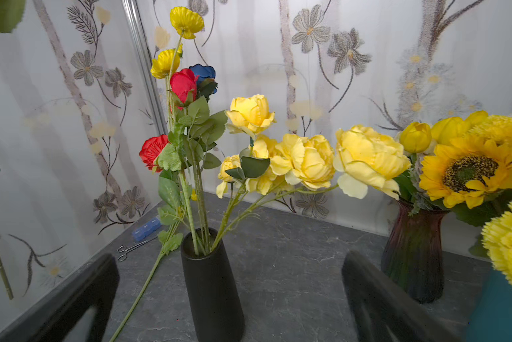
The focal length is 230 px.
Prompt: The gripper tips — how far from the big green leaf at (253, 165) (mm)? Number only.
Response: 154

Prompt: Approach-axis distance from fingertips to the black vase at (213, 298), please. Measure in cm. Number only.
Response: 16.3

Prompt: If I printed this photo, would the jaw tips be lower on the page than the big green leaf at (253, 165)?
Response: yes

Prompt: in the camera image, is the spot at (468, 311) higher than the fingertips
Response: no

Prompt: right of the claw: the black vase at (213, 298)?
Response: no

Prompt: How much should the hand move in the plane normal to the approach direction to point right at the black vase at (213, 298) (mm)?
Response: left by 23 / down by 301

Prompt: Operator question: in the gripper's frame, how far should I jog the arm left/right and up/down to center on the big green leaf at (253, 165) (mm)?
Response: right by 28 / down by 45

